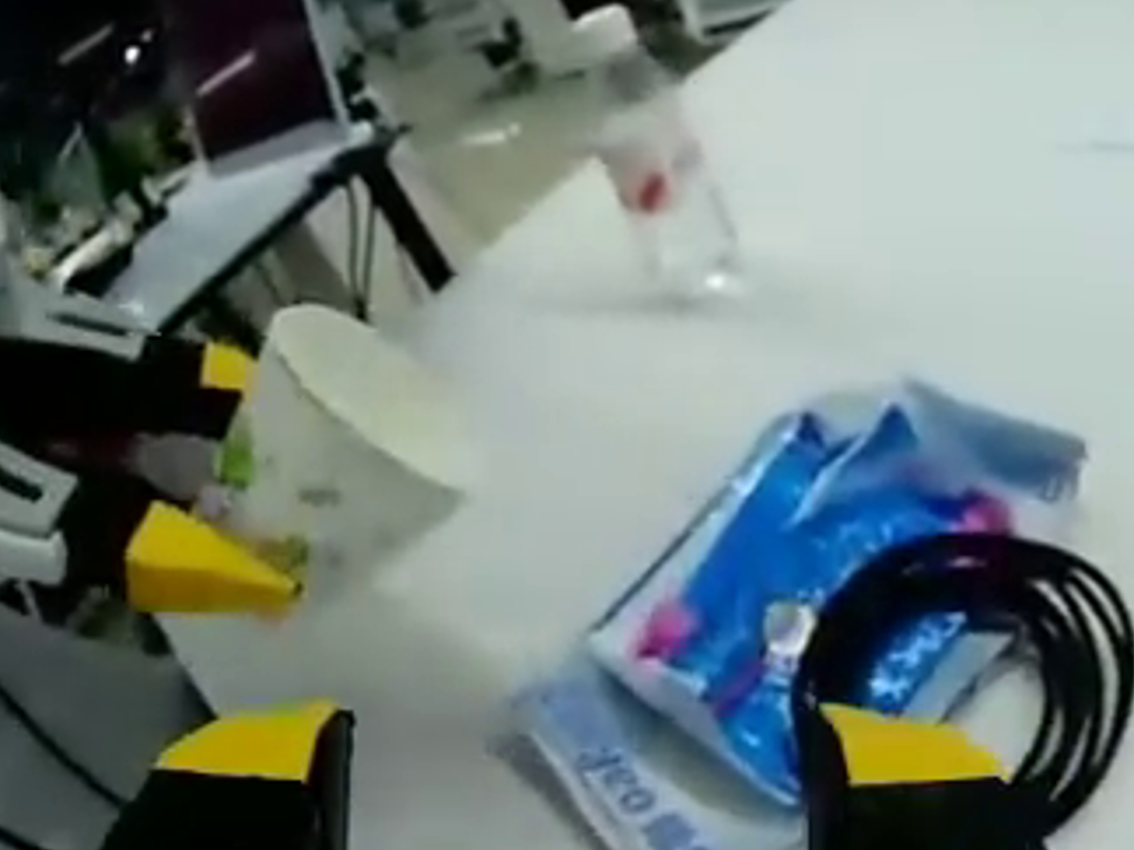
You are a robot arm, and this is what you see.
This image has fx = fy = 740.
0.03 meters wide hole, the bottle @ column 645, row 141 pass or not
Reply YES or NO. NO
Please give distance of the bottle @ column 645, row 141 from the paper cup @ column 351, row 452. 0.270 meters
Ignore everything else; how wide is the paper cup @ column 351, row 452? 0.062 meters
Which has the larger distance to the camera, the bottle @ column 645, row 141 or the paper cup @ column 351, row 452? the bottle
